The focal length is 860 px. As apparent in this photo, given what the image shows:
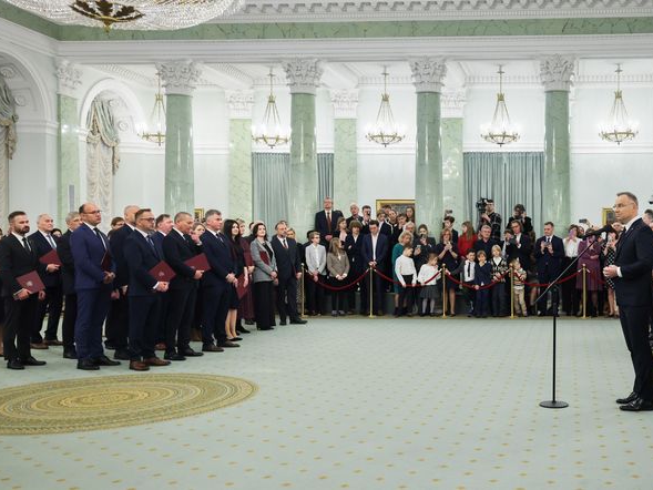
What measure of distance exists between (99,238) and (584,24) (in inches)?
472

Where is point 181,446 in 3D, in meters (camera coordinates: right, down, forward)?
(-1.09, 1.52, 6.45)

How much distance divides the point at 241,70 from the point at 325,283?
8.40 metres

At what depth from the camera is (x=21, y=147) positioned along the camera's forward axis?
18.8 m

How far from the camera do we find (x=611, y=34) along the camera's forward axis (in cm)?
1770

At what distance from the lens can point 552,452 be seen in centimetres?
621

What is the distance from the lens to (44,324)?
1528 centimetres

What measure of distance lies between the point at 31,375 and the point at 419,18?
11754mm

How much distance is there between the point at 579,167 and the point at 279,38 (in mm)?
10534

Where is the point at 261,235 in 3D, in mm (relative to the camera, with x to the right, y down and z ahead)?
(-1080, -156, 14149)

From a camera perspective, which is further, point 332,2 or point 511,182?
point 511,182

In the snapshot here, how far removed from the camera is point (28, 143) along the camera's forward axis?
1882cm

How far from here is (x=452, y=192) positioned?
2462 centimetres

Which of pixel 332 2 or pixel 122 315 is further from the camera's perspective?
pixel 332 2

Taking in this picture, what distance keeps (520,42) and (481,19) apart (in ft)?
3.12

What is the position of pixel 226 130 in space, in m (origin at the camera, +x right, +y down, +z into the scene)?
(-2.98, -3.43, 25.58)

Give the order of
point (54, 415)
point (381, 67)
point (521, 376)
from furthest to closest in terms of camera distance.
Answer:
point (381, 67), point (521, 376), point (54, 415)

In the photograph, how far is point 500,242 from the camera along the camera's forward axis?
1756 centimetres

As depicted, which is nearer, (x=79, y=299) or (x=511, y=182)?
(x=79, y=299)

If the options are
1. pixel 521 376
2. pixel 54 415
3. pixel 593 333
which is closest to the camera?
pixel 54 415

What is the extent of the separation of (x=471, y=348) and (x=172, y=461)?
21.5ft

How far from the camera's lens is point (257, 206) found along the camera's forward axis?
84.1 ft

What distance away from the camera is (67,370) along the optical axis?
33.0 feet
